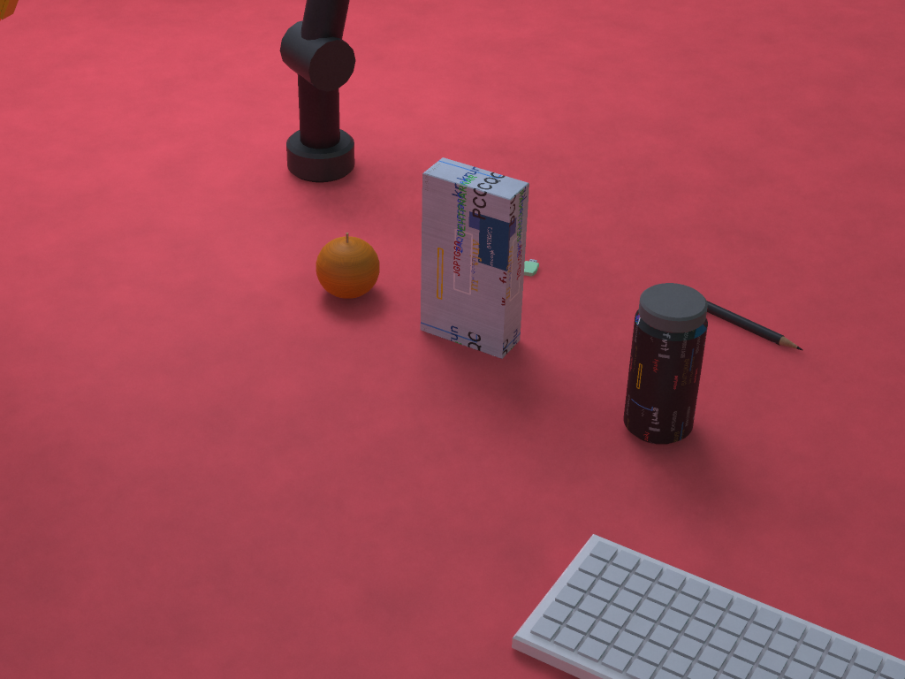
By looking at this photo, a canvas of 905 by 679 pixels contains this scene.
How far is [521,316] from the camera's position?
4.725 ft

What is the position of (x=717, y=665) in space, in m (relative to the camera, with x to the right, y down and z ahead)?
(0.186, 0.229, 1.058)

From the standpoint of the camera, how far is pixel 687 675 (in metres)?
1.054

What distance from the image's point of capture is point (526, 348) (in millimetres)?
1396

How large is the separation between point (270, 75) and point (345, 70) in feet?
0.987

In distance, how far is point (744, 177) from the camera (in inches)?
65.98

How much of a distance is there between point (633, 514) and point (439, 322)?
11.43 inches

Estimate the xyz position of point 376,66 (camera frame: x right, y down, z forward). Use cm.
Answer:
(-9.5, -34.3, 188.9)

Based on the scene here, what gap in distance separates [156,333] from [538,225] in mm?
423

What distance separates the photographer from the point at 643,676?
3.437 ft

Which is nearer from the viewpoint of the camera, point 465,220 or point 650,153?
point 465,220

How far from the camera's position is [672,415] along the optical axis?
1260 mm

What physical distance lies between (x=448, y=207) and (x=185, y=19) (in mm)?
817

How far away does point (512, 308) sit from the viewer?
53.73 inches

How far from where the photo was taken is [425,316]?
1404mm

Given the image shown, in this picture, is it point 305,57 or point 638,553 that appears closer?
point 638,553

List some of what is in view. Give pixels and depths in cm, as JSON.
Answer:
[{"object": "plug", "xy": [530, 267], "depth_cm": 150.1}, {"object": "jar", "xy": [665, 362], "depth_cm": 122.9}]

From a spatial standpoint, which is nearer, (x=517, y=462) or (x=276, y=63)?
(x=517, y=462)
